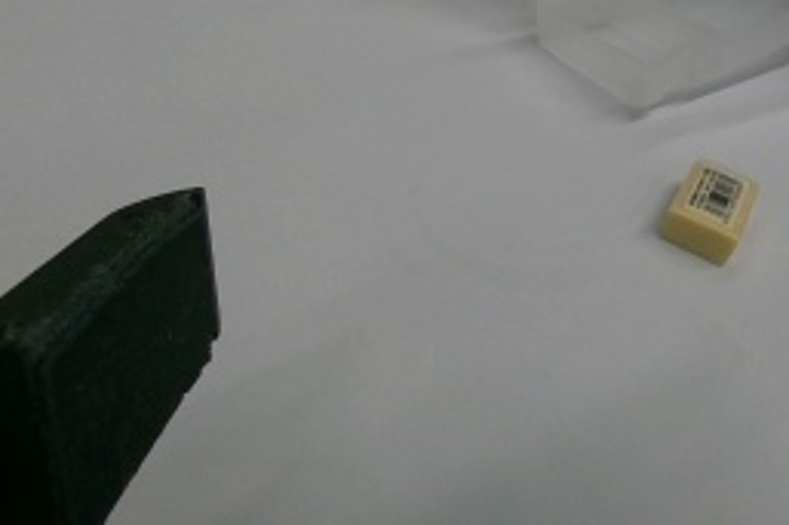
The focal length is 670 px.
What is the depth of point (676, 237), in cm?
21.5
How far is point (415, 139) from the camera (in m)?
0.247
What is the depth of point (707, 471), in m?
0.159
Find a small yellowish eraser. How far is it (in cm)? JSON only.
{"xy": [704, 222], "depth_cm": 20.7}
